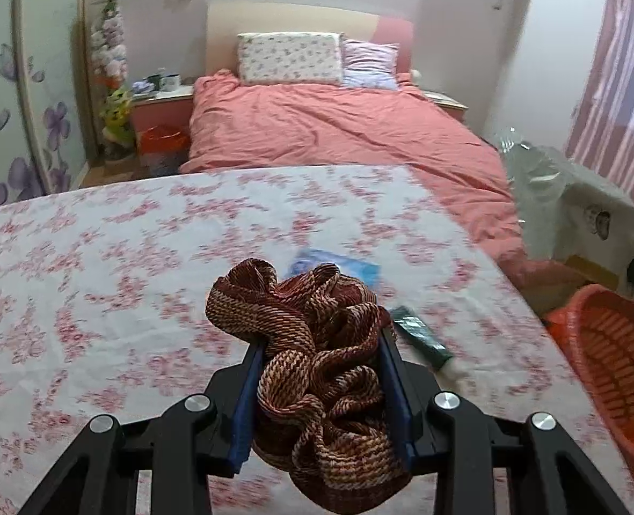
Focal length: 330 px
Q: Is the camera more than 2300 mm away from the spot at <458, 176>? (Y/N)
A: N
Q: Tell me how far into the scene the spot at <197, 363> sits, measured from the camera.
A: around 209 mm
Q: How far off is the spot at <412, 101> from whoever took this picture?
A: around 1821 mm
